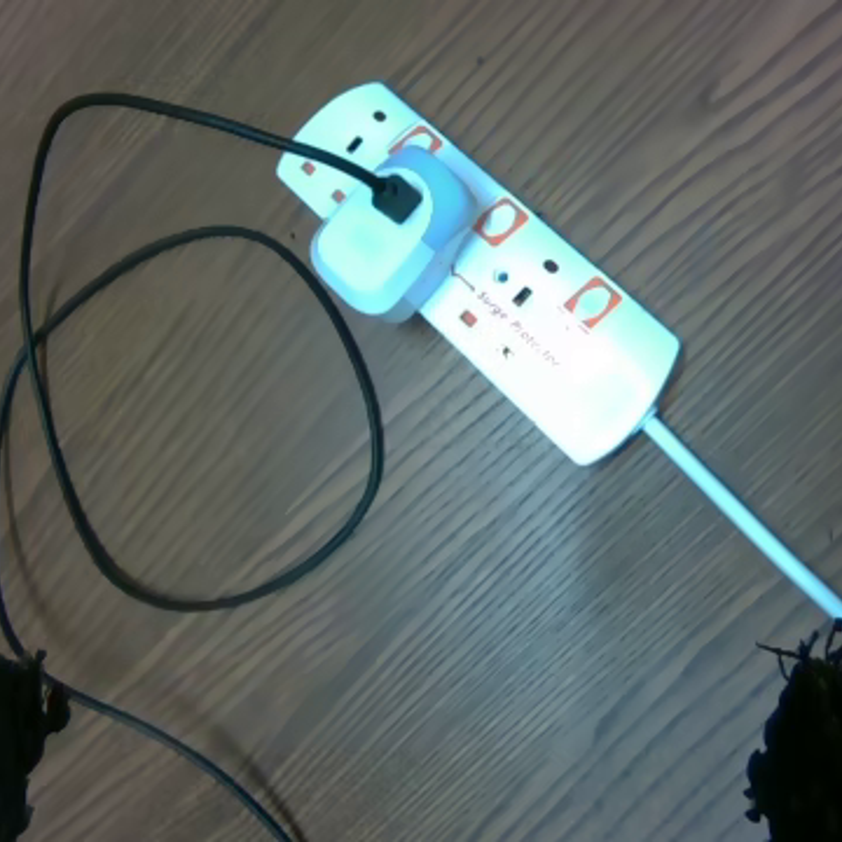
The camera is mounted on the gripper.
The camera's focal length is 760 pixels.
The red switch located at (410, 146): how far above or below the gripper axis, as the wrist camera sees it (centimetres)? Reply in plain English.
The vertical component of the red switch located at (410, 146)'s offset from the gripper axis, in the wrist image, is 4.3 centimetres up.

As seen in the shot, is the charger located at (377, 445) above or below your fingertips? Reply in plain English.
The charger located at (377, 445) appears above the fingertips in the shot.

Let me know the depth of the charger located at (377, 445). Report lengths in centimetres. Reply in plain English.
The z-distance from the camera to the charger located at (377, 445) is 36.3 centimetres.

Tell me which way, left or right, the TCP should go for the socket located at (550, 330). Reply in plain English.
Horizontally, the socket located at (550, 330) is offset from the gripper to the right.

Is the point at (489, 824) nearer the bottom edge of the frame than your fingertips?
Yes.

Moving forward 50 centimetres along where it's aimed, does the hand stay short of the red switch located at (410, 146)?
No.

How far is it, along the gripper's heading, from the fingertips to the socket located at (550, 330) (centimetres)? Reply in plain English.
To be level with the socket located at (550, 330), the gripper must still advance 23.0 centimetres.

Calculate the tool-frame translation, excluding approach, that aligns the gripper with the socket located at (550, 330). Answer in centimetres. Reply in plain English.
The alignment correction needed for the socket located at (550, 330) in the gripper's own frame is 5.5 centimetres right and 2.7 centimetres down.

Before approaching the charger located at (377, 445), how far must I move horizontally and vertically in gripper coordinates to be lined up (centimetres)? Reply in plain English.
Aligning the claw with the charger located at (377, 445) in the gripper frame takes 1.9 centimetres left and 9.2 centimetres down.

